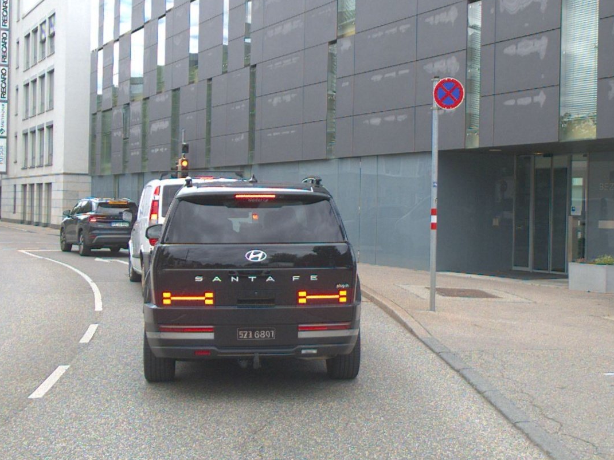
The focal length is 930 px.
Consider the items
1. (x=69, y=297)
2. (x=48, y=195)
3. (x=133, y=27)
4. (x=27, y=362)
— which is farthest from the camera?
(x=48, y=195)

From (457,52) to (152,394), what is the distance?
1535 centimetres

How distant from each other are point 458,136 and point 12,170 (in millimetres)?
56932

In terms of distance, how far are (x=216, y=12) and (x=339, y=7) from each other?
932 centimetres

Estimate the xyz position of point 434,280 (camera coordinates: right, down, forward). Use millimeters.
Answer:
(2498, 942, 18167)

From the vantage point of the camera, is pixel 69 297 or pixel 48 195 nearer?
pixel 69 297

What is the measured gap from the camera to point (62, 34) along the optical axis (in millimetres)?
56793

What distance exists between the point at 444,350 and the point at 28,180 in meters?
60.4

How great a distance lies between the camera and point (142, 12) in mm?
42422

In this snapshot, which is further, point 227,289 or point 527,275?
point 527,275

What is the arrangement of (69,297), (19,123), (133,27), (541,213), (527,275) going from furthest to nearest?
(19,123)
(133,27)
(541,213)
(527,275)
(69,297)

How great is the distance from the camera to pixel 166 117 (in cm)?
3933

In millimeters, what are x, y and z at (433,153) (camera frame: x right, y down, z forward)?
(3031, -1758, 22277)

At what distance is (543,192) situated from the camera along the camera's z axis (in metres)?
23.7

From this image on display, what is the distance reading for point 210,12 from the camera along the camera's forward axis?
34884 millimetres

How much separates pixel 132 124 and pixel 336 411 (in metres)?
37.8

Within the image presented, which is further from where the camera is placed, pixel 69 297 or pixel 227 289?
pixel 69 297

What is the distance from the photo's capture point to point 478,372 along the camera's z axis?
27.5 feet

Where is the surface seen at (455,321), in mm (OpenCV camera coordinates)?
(1860, 1098, 11670)

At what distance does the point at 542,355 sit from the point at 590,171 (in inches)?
508

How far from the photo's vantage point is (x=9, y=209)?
72538 mm

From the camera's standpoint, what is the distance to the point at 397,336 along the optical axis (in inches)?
426

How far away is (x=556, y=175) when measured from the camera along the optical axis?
22470mm
